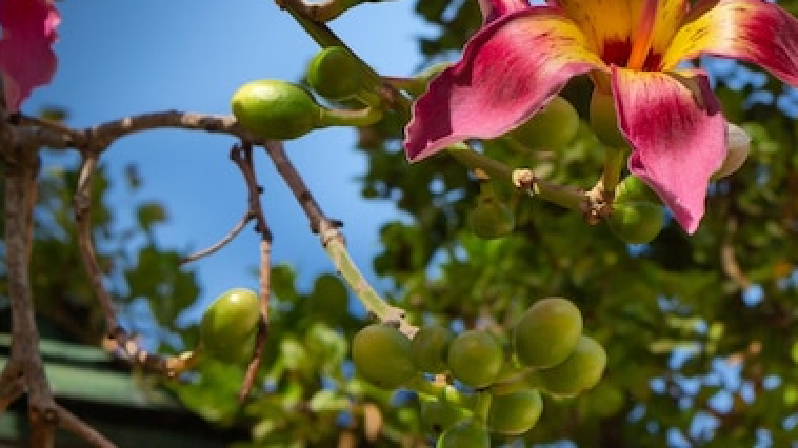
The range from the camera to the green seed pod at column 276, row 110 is sixty-one centimetres.
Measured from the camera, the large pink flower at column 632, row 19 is sixty centimetres away.
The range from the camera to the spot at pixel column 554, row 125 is sixty-two centimetres.
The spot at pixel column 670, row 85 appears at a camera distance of fifty-seven centimetres.
